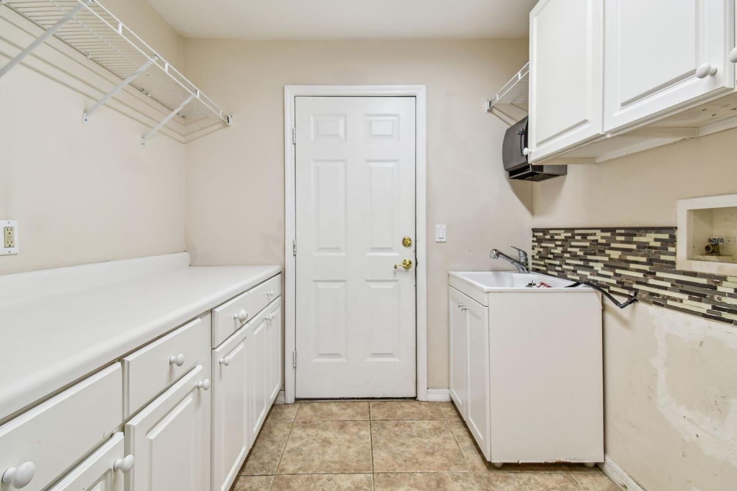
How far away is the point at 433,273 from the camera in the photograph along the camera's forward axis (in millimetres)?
2271

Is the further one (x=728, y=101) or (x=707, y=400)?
(x=707, y=400)

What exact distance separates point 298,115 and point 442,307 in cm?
161

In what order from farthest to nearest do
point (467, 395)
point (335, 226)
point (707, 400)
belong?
1. point (335, 226)
2. point (467, 395)
3. point (707, 400)

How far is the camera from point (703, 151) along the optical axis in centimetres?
117

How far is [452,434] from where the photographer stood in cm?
190

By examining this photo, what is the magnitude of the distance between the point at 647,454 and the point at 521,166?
1462 millimetres

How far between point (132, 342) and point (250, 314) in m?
0.82

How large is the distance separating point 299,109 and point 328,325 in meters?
1.46

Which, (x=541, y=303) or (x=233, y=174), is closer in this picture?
(x=541, y=303)

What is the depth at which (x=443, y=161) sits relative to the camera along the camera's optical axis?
7.39 feet

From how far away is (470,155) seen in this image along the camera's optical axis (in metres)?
2.26

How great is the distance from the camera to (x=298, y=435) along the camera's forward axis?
73.6 inches

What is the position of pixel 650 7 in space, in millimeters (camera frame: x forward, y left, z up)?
(978, -819, 693)

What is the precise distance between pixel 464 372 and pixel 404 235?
91 centimetres

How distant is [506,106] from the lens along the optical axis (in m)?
2.25

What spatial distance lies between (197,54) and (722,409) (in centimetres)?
311

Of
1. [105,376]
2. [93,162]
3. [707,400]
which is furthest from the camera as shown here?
[93,162]

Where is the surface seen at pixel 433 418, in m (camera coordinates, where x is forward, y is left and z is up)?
(2.05, -0.39, -1.05)

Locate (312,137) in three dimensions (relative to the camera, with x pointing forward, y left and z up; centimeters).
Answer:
(222, 38, 72)

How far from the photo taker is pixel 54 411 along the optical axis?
0.56m

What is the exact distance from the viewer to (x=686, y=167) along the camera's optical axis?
1.23 meters

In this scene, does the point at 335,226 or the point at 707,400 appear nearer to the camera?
the point at 707,400
